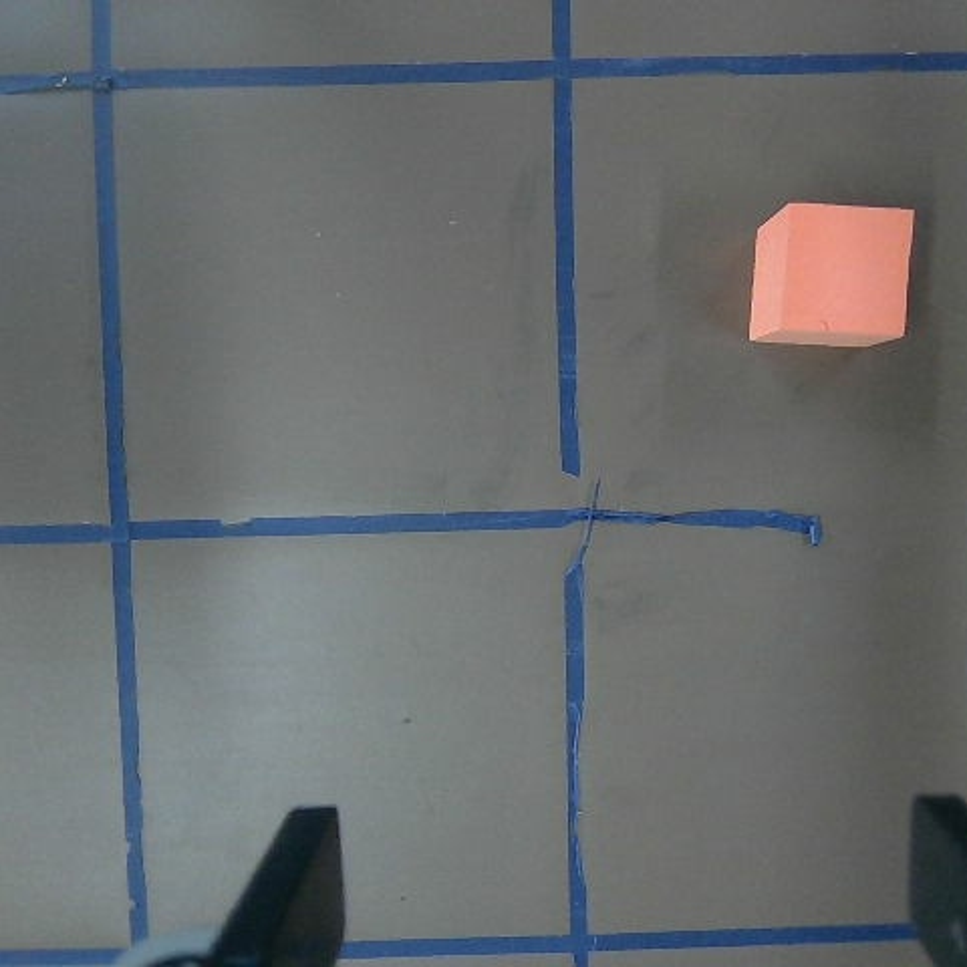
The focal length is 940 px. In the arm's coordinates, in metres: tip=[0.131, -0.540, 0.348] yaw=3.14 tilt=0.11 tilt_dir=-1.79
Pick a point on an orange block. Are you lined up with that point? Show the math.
Orange block: at (831, 281)
Going straight down, the gripper lands at: (564, 596)
Error right in the image ≈ 0.127 m
Error up in the image ≈ 0.153 m
Image right, in the arm's axes = (cos(yaw), sin(yaw)) = (cos(3.14), sin(3.14)) = (-1.000, 0.002)
Image up, in the arm's axes = (-sin(yaw), cos(yaw)) = (-0.002, -1.000)
Move = error right × image right + error up × image up = 0.127 × (-1.000, 0.002) + 0.153 × (-0.002, -1.000) = (-0.127, -0.153) m
New position = tip + move = (0.131, -0.540) + (-0.127, -0.153) = (0.004, -0.693) m
Distance to move = √((-0.127)² + (-0.153)²) = 0.199 m
Lined up (within 0.02 m)? 0.199 ≥ 0.02, so no
